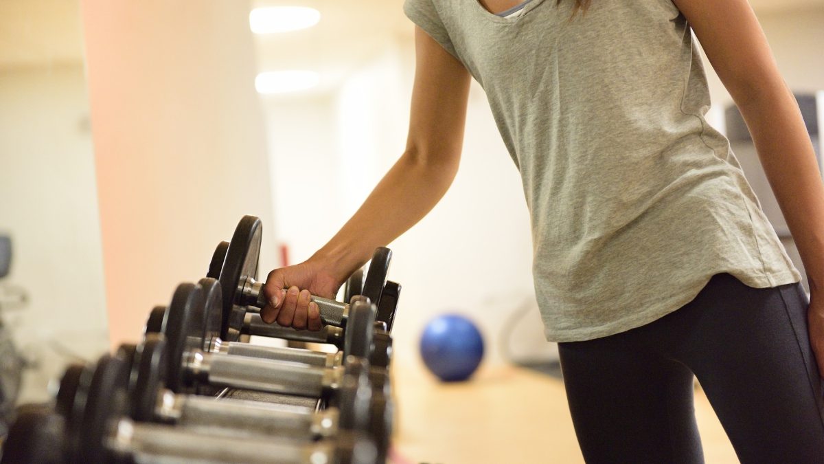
Tell me the distance between the camera and the dumbbell at <176, 442>. Report lengths in m. Roughly is fine.
1.5 metres
From where this photo was taken, how far away is the spot at pixel <316, 381>, in m? Roughly is fine.
1.8 metres
what is distance of the spot at pixel <560, 62> to the camera
Report lengths in m. Roughly is fine.
2.2 metres
Camera-to-black weight plate at <238, 271> range, in m? Roughly is fine.
2.0 metres
